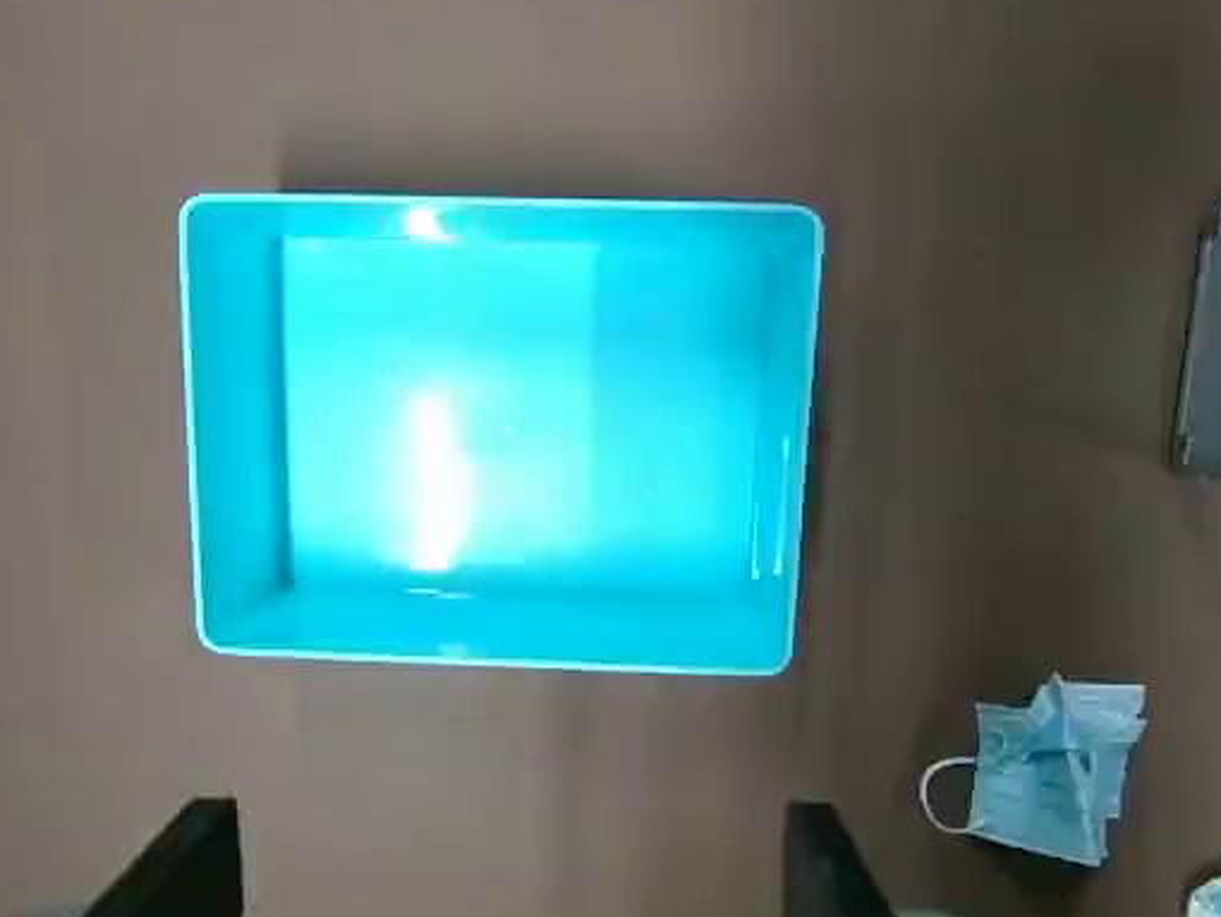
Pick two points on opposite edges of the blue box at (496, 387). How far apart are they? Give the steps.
Actual size ≈ 24.3 cm
Opposite edges: (489, 664), (502, 200)
Size in pixels = √((502 − 489)² + (664 − 200)²) = 464 px
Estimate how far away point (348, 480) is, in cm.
58.6
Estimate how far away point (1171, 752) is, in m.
0.596
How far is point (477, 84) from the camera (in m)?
0.539
